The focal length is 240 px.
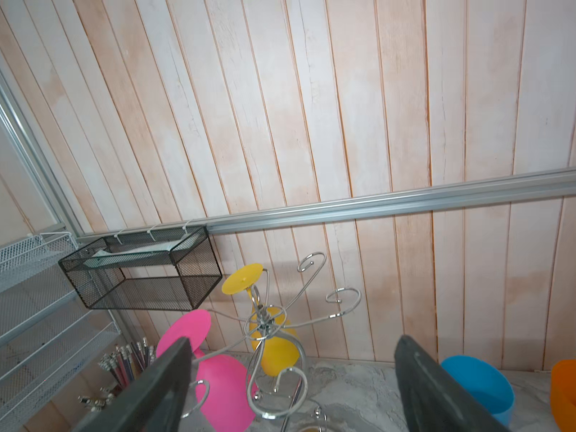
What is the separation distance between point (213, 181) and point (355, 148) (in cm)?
32.0

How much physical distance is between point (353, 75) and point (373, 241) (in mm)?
299

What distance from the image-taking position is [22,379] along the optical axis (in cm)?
52.8

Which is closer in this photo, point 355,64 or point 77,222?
point 355,64

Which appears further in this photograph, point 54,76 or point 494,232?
point 54,76

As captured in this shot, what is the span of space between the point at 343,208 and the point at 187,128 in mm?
372

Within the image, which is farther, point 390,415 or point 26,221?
point 26,221

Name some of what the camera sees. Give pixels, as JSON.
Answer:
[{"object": "yellow wine glass", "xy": [278, 355]}, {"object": "pink wine glass", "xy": [221, 389]}, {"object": "wine glass rack", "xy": [266, 325]}]

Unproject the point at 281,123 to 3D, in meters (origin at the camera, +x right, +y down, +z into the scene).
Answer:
(-0.014, -0.171, 0.472)

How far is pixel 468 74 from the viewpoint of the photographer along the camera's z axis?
357mm

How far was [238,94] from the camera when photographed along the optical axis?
18.76 inches

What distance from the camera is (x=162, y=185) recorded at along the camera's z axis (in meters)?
0.60

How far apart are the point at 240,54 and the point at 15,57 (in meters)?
0.56

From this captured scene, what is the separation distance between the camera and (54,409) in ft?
2.11

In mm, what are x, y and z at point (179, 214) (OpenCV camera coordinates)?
(-273, -3, 616)

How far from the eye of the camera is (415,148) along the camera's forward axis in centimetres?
41.6

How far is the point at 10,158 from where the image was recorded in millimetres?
608

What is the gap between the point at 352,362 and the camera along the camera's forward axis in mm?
584
